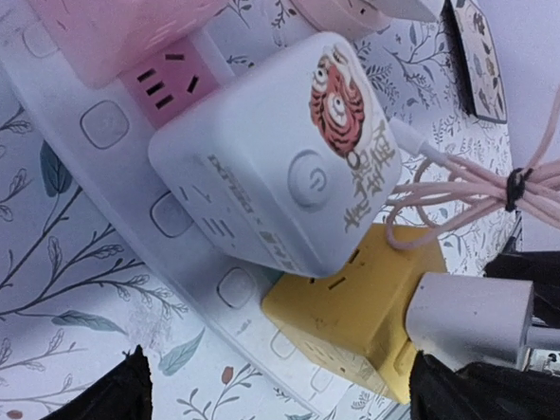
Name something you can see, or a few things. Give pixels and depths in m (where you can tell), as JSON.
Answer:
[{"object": "white plug", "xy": [467, 317], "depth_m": 0.090}, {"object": "pink cable", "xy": [472, 189]}, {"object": "yellow cube socket", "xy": [344, 312], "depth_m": 0.114}, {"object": "tiger cube", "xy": [273, 150], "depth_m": 0.071}]

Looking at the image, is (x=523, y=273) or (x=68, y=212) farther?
(x=68, y=212)

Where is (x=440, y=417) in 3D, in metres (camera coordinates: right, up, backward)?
(0.045, -0.058, -0.070)

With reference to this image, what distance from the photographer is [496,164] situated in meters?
0.465

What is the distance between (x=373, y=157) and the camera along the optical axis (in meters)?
0.093

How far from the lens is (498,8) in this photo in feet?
1.581

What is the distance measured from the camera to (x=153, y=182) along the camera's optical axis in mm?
115

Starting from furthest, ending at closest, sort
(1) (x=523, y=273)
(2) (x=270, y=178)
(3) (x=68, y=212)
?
(3) (x=68, y=212) > (1) (x=523, y=273) > (2) (x=270, y=178)

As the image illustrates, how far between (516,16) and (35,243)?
31.72 inches

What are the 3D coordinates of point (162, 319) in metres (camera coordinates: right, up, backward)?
(-0.056, -0.053, -0.142)

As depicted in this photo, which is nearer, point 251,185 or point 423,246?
point 251,185

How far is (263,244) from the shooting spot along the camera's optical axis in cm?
9.1

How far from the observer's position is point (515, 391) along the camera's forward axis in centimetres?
6.5

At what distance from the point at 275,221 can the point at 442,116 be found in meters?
0.322

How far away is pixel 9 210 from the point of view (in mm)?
100

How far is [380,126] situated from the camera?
95 millimetres

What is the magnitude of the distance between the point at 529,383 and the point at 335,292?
0.078m

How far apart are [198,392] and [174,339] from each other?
3.6 cm
